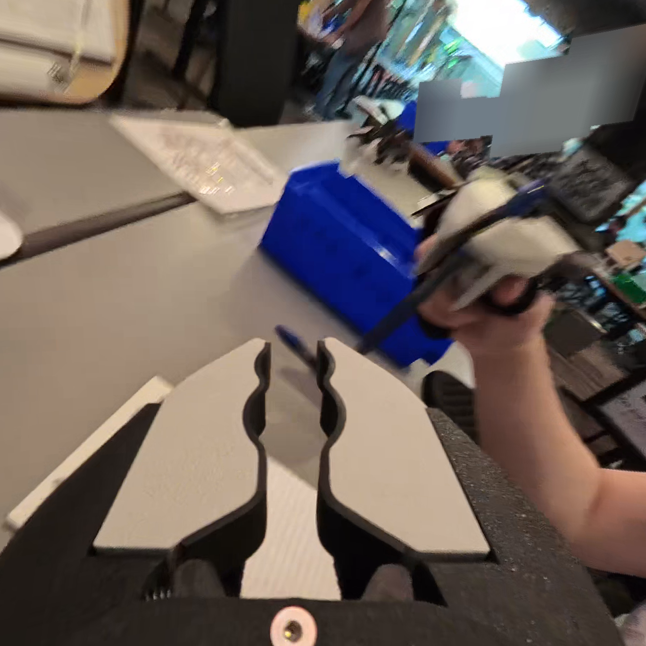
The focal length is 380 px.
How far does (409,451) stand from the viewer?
81mm

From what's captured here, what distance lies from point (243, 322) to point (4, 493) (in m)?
0.24

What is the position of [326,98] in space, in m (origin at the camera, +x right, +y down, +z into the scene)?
(0.007, -2.481, 4.636)

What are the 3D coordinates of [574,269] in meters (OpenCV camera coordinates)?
(0.136, -0.027, 0.222)

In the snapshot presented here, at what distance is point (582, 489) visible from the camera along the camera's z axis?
1.196ft

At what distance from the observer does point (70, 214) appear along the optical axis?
0.35m

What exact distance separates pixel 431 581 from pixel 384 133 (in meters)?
1.63

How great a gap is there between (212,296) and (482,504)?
36.0 centimetres

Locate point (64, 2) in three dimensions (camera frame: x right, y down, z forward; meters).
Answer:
(-0.146, -0.177, 0.226)

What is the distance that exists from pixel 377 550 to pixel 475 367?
31.7cm

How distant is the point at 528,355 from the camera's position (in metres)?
0.32

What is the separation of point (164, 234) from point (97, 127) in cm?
20.0

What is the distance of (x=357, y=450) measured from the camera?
0.08 metres

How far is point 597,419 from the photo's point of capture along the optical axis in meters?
0.83

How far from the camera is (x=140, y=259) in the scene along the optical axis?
0.37m

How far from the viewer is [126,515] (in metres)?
0.06

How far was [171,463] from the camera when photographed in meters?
0.07

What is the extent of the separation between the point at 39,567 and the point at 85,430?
0.678 feet
